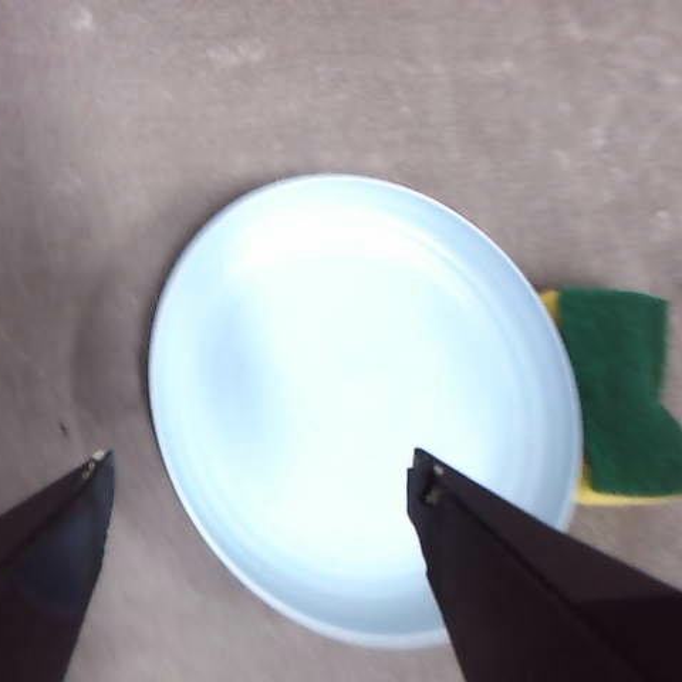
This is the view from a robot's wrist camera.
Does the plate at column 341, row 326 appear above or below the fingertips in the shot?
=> above
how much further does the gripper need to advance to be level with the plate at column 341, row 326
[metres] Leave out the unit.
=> 0.180
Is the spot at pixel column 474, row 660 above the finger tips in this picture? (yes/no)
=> no
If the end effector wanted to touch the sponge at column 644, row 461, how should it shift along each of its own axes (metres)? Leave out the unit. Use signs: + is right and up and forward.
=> (0.184, -0.091, 0.158)
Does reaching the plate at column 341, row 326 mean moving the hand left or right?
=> right
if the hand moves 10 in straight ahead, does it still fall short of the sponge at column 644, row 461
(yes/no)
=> no
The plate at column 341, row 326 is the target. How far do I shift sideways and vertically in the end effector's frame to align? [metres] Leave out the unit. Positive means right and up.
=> (0.039, -0.030)
